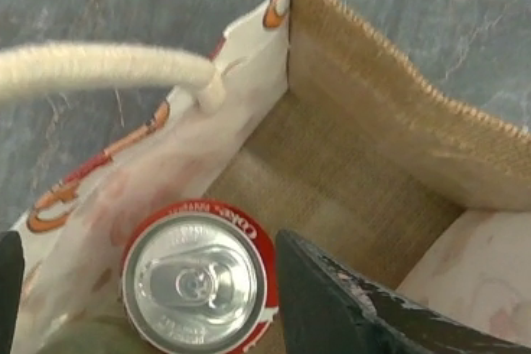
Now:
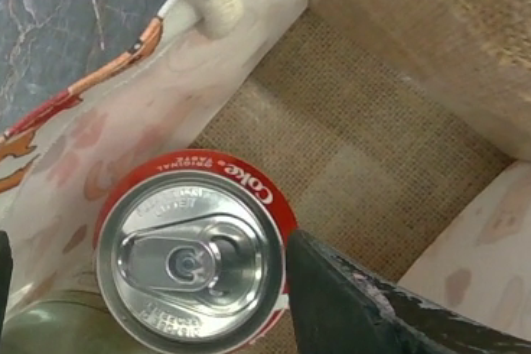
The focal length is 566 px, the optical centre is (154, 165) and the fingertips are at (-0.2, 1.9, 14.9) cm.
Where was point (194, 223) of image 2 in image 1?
[197, 252]
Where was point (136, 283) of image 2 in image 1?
[153, 301]
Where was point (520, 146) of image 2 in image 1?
[458, 194]
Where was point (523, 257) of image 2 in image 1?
[462, 282]
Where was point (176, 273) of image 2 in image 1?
[184, 292]
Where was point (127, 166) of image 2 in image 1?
[145, 217]
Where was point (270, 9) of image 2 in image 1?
[251, 93]
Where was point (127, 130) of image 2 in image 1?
[145, 187]
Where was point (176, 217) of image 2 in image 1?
[183, 248]
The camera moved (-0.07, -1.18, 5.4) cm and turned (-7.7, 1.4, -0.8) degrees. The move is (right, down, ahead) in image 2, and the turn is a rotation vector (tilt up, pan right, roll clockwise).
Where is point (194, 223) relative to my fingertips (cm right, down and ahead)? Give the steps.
In image 1: (197, 252)
Lens distortion: small
Corrected for the turn = (197, 252) rotated by (7.7, -1.4, 0.8) degrees = (182, 176)
Parallax in y = 176 - 223 = -47 px
Pixels from centre = 176 - 165 = 11 px
Depth = (focal length * move down - pixels from centre * move ahead) / parallax = (566 * (-1.18) - 11 * 5.4) / (-47) = (-667.88 - 59.4) / (-47) = -727.28 / (-47) = 15.5 cm
Right of the camera = (x - centre x) * depth / focal length = (194 - 154) * 15.5 / 566 = 1.1 cm
Down from the camera = (y - centre y) * depth / focal length = (223 - 165) * 15.5 / 566 = 1.6 cm
From the fingertips = (right, down, depth) - fingertips = (1.1, 1.6, 15.5) - (-0.2, 1.9, 14.9) = (1.3, -0.3, 0.6) cm
Is that point where the fingertips would close? maybe
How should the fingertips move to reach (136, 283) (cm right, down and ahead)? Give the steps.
In image 1: (153, 301)
Lens distortion: small
Corrected for the turn = (153, 301) rotated by (7.7, -1.4, 0.8) degrees = (138, 223)
Parallax in y = 223 - 283 = -60 px
Pixels from centre = 223 - 165 = 58 px
Depth = (focal length * move down - pixels from centre * move ahead) / parallax = (566 * (-1.18) - 58 * 5.4) / (-60) = (-667.88 - 313.2) / (-60) = -981.08 / (-60) = 16.4 cm
Right of the camera = (x - centre x) * depth / focal length = (136 - 154) * 16.4 / 566 = -0.5 cm
Down from the camera = (y - centre y) * depth / focal length = (283 - 165) * 16.4 / 566 = 3.4 cm
From the fingertips = (right, down, depth) - fingertips = (-0.5, 3.4, 16.4) - (-0.2, 1.9, 14.9) = (-0.3, 1.5, 1.5) cm
Is that point where the fingertips would close? no
